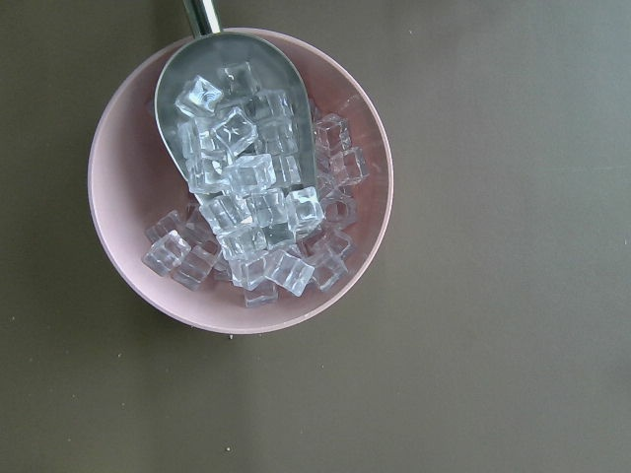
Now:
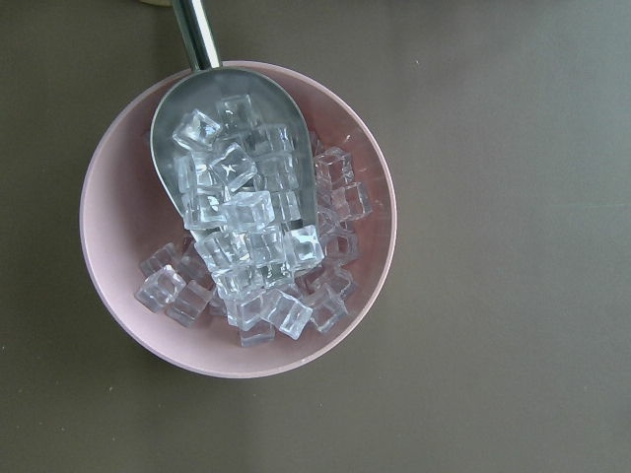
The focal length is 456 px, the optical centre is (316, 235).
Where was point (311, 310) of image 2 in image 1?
[312, 269]
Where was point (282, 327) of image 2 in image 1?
[285, 284]
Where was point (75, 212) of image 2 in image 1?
[79, 184]
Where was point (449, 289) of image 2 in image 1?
[444, 252]
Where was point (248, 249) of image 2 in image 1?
[251, 212]
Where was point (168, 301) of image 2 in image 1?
[174, 264]
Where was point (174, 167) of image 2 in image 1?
[177, 133]
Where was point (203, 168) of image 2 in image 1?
[206, 133]
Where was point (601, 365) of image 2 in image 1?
[590, 322]
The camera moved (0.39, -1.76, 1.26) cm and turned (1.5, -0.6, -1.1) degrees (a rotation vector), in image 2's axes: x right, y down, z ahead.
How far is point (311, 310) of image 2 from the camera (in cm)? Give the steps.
Match in image 1: (312, 269)
Lens distortion: small
Corrected for the turn = (312, 269) rotated by (-1.5, 0.6, 1.1) degrees = (316, 281)
Disparity in y = 281 - 310 = -29 px
Pixels from centre = 281 - 235 = 46 px
Depth = (focal length · move down - pixels from centre · move ahead) / disparity = (456 · (-1.76) - 46 · 1.26) / (-29) = (-802.56 - 57.96) / (-29) = -860.52 / (-29) = 29.7 cm
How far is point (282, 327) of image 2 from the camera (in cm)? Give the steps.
Match in image 1: (285, 284)
Lens distortion: small
Corrected for the turn = (285, 284) rotated by (-1.5, 0.6, 1.1) degrees = (289, 296)
Disparity in y = 296 - 327 = -31 px
Pixels from centre = 296 - 235 = 61 px
Depth = (focal length · move down - pixels from centre · move ahead) / disparity = (456 · (-1.76) - 61 · 1.26) / (-31) = (-802.56 - 76.86) / (-31) = -879.42 / (-31) = 28.4 cm
